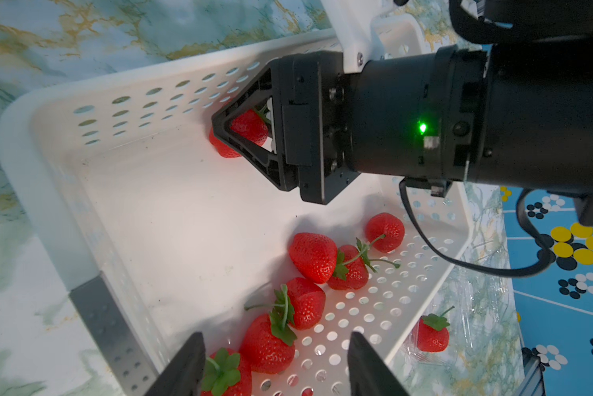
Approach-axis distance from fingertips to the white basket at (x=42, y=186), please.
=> 2.3 cm
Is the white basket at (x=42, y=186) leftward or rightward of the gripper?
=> left
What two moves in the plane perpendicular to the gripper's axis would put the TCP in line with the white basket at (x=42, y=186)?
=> 8.0 cm to the left, then 4.9 cm up
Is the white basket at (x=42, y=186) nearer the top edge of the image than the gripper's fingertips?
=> yes
